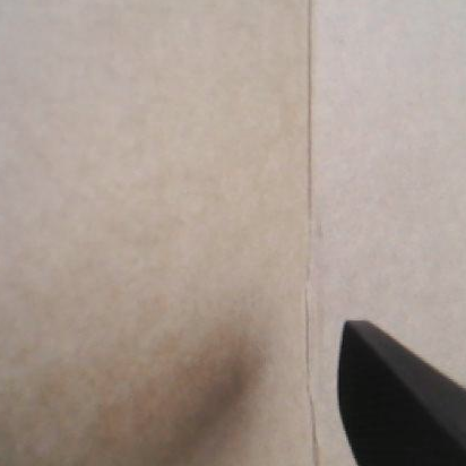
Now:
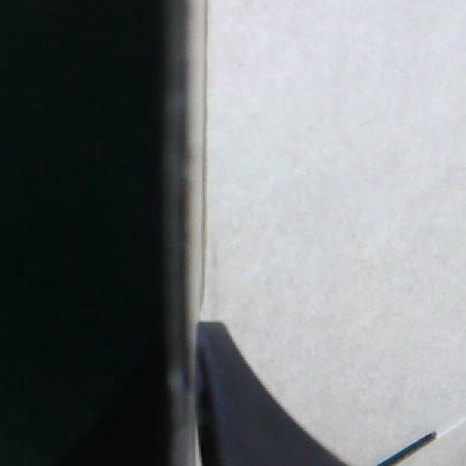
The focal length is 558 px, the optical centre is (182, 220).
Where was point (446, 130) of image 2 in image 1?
out of view
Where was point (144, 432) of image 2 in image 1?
on the gripper
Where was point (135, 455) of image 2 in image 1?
on the gripper
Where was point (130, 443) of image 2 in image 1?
on the gripper
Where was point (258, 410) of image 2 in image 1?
on the gripper
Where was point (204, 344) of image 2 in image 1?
on the gripper
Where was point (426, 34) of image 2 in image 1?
out of view
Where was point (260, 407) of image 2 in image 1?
on the gripper
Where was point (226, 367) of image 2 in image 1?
on the gripper
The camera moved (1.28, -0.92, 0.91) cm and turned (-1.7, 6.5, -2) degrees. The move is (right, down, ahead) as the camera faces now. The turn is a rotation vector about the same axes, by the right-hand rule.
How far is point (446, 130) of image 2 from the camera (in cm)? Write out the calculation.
Same point in image 1: out of view, so can't triangulate
Depth ≈ 19.6 cm
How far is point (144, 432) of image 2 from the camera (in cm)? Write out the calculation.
Same point in image 1: it moves with the camera, so can't triangulate
Depth ≈ 7.8 cm
